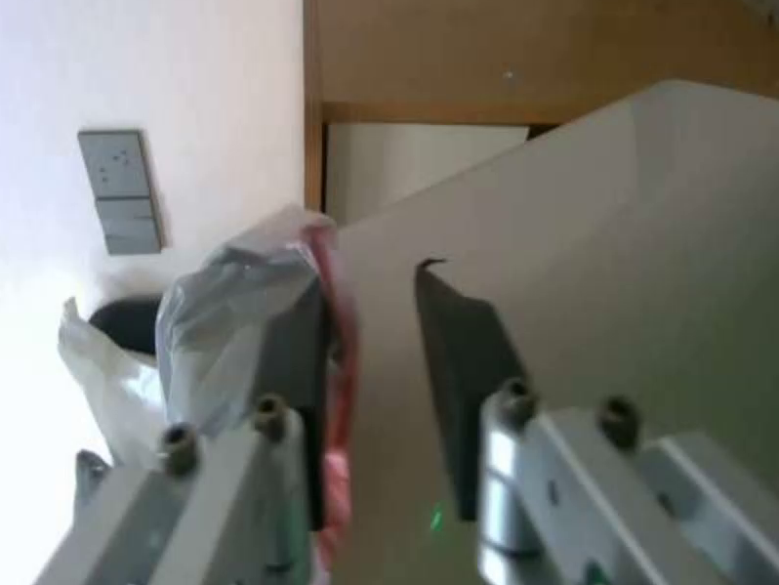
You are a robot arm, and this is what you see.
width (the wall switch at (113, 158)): 86 millimeters
